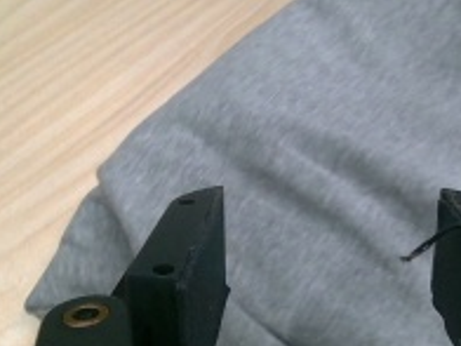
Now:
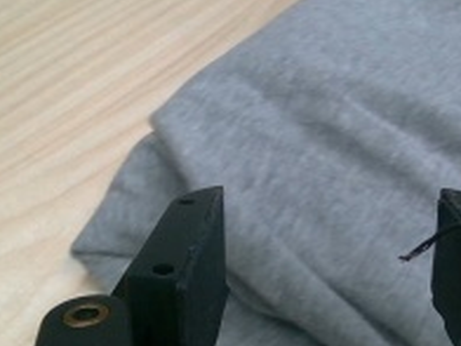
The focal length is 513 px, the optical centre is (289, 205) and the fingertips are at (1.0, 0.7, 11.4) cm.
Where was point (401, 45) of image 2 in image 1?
[340, 80]
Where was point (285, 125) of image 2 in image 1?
[226, 171]
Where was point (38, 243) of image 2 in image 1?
out of view
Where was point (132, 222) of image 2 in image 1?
[83, 275]
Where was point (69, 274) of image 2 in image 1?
[26, 327]
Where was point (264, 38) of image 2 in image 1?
[204, 83]
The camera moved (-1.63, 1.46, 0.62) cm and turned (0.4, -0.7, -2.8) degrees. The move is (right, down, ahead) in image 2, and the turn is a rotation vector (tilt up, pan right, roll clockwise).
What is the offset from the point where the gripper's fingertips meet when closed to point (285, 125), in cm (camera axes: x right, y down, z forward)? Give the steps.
Same point in image 1: (226, 171)
Lens distortion: small
Corrected for the turn = (226, 171) rotated by (-0.4, 0.7, 2.8) degrees = (234, 172)
Shift in x = 234 - 285 = -51 px
Pixels from centre = 234 - 289 = -55 px
Depth = (focal length · move right - pixels from centre · move ahead) / shift = (513 · (-1.63) - (-55) · 0.62) / (-51) = (-836.19 - (-34.1)) / (-51) = -802.09 / (-51) = 15.7 cm
Right of the camera = (x - centre x) · depth / focal length = (285 - 289) · 15.7 / 513 = -0.1 cm
Down from the camera = (y - centre y) · depth / focal length = (125 - 205) · 15.7 / 513 = -2.4 cm
Offset = (right, down, depth) - fingertips = (-0.1, -2.4, 15.7) - (1.0, 0.7, 11.4) = (-1.1, -3.1, 4.3) cm
Between the fingers? no
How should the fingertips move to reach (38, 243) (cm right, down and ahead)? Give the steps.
Same point in image 1: out of view, so can't triangulate
Depth ≈ 16.3 cm
Right of the camera = (x - centre x) · depth / focal length = (38 - 289) · 16.3 / 513 = -8.0 cm
Down from the camera = (y - centre y) · depth / focal length = (243 - 205) · 16.3 / 513 = 1.2 cm
Offset = (right, down, depth) - fingertips = (-8.0, 1.2, 16.3) - (1.0, 0.7, 11.4) = (-9.0, 0.5, 4.9) cm
Between the fingers? no
